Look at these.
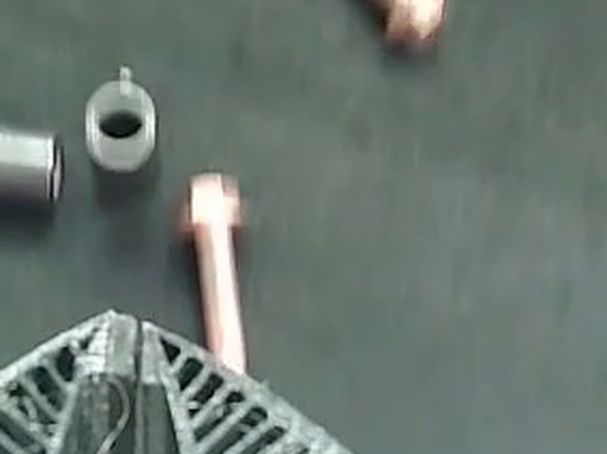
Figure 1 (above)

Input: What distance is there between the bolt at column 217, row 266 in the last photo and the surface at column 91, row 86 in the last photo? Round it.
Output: 6 cm
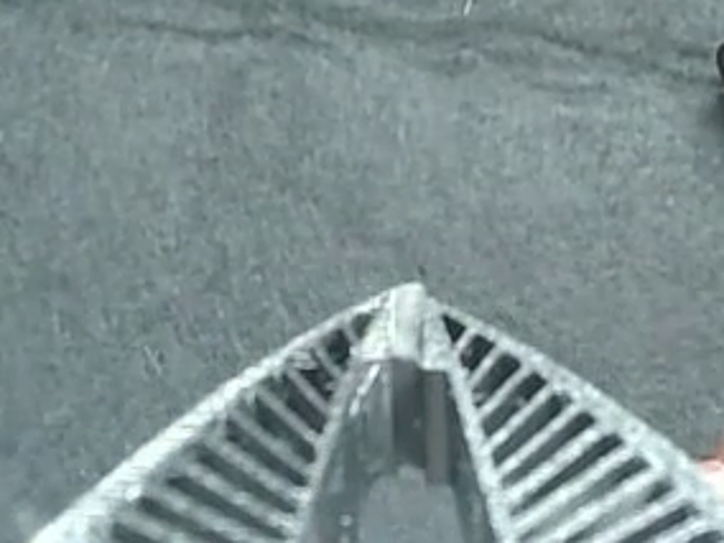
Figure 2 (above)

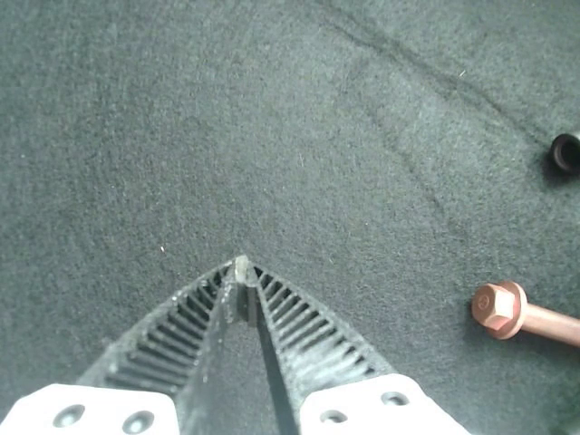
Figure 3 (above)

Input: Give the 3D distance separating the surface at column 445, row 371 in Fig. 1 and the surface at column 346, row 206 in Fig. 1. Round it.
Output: 5 cm
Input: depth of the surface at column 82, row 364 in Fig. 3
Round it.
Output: 16 cm
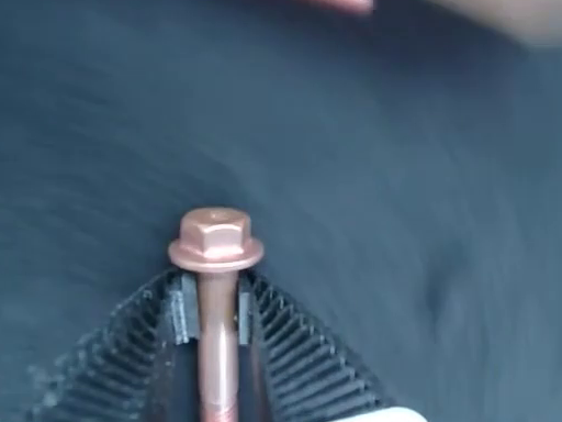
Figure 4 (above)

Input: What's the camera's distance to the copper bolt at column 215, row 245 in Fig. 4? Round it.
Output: 11 cm
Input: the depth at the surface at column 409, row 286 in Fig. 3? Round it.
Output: 17 cm
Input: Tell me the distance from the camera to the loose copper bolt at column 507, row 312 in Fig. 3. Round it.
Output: 15 cm
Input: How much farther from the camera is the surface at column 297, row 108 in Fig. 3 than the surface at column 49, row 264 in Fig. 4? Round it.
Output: 9 cm
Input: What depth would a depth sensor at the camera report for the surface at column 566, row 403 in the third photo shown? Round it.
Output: 15 cm
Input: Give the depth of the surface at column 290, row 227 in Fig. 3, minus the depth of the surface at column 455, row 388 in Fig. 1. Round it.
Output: -8 cm
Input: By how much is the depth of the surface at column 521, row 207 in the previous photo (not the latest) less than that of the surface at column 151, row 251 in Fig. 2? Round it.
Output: 5 cm
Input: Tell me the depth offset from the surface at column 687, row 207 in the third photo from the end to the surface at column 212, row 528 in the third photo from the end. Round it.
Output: -10 cm
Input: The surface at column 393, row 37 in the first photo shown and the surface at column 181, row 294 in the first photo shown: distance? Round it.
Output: 9 cm
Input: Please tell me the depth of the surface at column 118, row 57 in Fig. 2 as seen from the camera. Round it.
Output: 24 cm
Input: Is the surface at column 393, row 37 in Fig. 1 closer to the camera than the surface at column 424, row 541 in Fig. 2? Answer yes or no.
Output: No
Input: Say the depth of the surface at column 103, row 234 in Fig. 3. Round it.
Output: 17 cm
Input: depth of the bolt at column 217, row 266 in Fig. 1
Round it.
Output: 25 cm
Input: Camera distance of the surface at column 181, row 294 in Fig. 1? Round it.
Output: 25 cm
